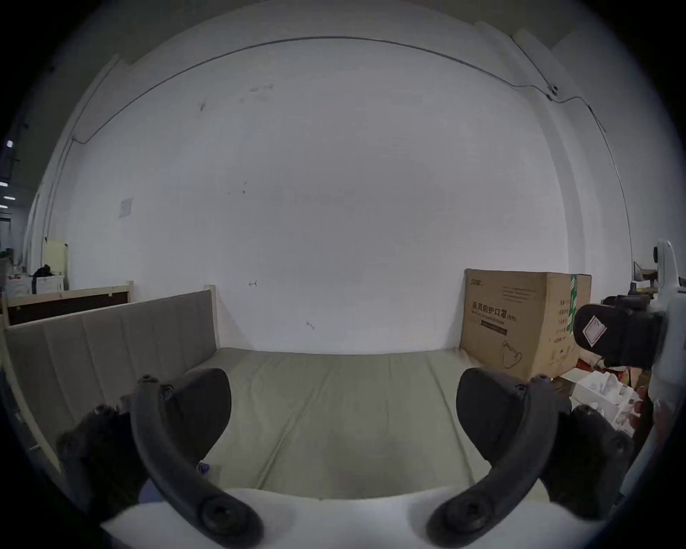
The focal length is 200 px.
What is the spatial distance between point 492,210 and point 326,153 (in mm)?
1143

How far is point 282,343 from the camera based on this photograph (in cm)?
109.8

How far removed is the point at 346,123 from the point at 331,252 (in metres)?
0.84

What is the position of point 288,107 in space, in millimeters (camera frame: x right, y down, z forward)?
(-370, -1135, 1035)

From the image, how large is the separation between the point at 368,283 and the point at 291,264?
1.420 feet

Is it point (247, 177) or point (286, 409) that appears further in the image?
point (247, 177)

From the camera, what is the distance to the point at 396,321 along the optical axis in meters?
1.11

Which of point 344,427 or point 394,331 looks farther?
point 394,331

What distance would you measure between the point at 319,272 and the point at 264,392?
0.65 m

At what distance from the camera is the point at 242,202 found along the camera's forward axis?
1.06m

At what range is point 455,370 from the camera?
2.730 ft

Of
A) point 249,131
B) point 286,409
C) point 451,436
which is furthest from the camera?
point 249,131

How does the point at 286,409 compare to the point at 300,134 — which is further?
the point at 300,134

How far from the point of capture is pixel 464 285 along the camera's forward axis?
1116 millimetres

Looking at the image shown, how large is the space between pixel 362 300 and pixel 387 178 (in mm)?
716

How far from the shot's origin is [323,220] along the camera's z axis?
107.9cm

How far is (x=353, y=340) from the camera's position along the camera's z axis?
1107 mm

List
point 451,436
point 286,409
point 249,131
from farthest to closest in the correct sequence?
point 249,131
point 286,409
point 451,436

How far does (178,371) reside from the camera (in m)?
0.65

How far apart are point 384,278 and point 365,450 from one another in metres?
0.84

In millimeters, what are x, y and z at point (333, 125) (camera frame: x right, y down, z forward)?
(-64, -942, 1052)

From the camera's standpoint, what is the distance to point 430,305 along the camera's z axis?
1.11 metres

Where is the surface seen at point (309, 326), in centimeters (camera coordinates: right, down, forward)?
(-19.0, 28.2, 109.9)
